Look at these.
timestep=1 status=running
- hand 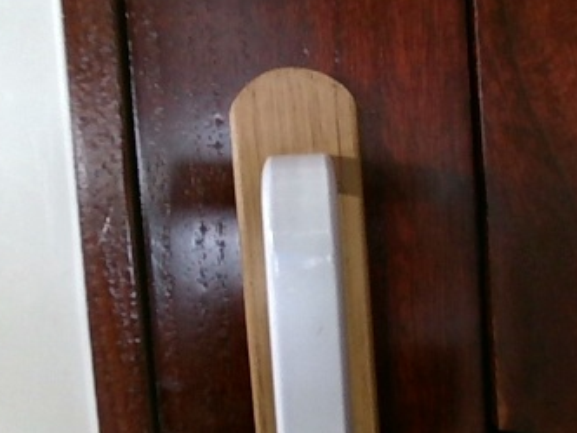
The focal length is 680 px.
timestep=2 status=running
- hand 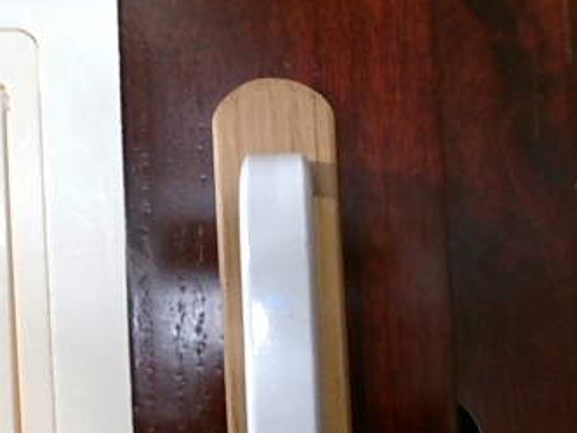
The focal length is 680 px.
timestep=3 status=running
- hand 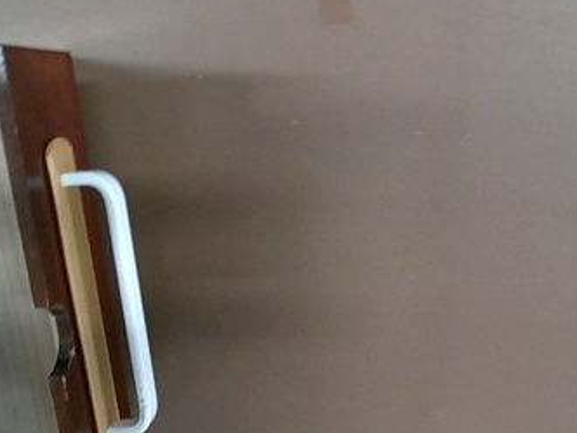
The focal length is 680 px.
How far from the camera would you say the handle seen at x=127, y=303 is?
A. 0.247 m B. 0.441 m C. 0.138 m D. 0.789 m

B. 0.441 m

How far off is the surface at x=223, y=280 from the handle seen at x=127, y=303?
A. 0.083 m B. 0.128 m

B. 0.128 m

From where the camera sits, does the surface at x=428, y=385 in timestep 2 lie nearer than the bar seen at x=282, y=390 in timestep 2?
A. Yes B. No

B. No

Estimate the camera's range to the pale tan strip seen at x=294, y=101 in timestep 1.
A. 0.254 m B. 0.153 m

B. 0.153 m

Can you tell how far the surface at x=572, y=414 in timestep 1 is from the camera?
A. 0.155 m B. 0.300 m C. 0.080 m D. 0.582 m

A. 0.155 m

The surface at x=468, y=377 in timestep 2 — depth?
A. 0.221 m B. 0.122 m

A. 0.221 m

